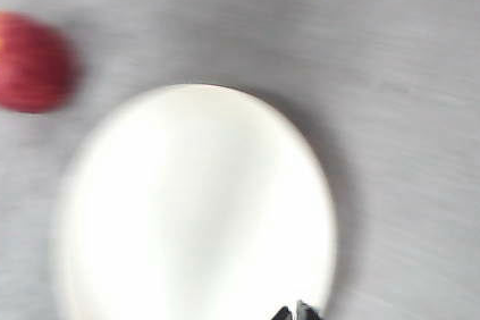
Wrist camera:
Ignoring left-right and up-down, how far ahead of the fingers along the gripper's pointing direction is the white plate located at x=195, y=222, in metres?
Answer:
0.205
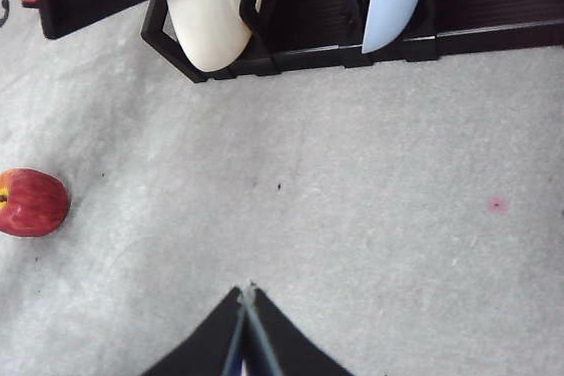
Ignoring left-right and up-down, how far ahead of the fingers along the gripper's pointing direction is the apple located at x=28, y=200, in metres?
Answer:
0.312
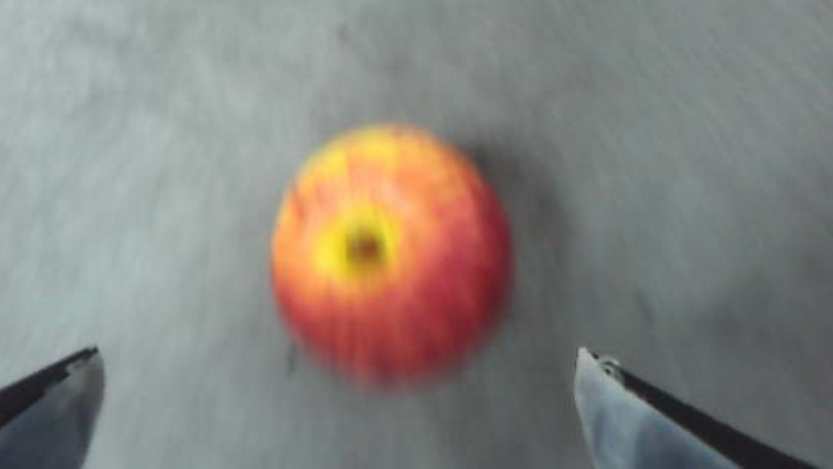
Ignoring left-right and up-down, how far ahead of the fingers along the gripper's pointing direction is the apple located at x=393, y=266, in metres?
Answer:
0.049
